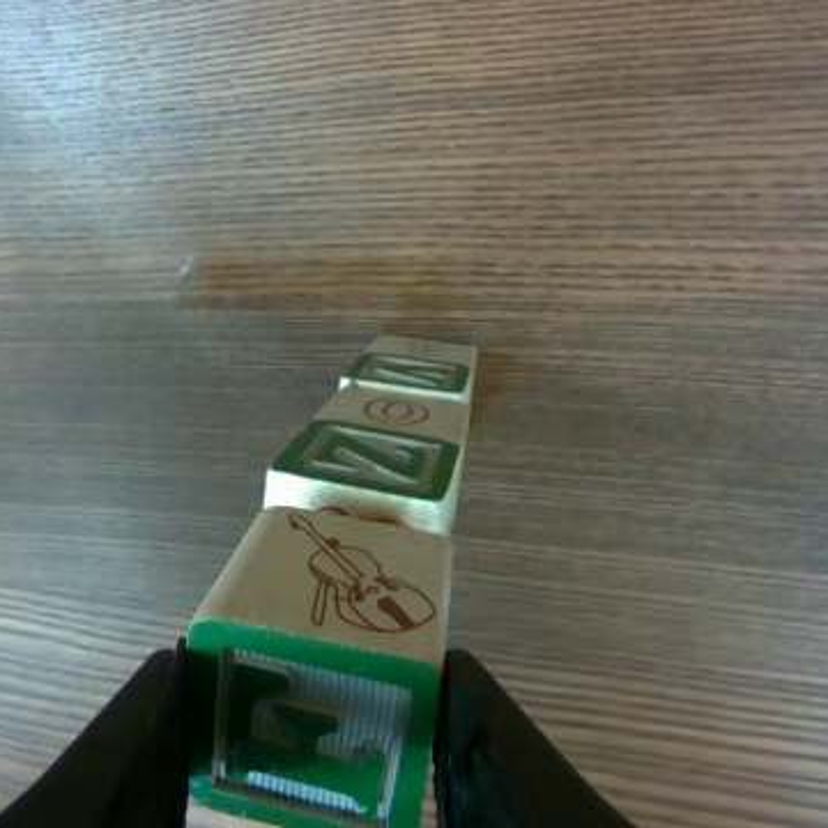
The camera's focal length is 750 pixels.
In this gripper-camera view, which is farther from the fingertips: the brown violin drawing seen at column 380, row 606 or the pale wooden cube seen at column 371, row 463?
=> the pale wooden cube
Toward the green-faced cube seen at column 325, row 610: does the pale wooden cube seen at column 371, row 463 go closer to the camera or farther from the camera?
=> closer
In the frame, which way do you look from the green-faced cube seen at column 325, row 610 to find the pale wooden cube seen at column 371, row 463: down or up?
=> up
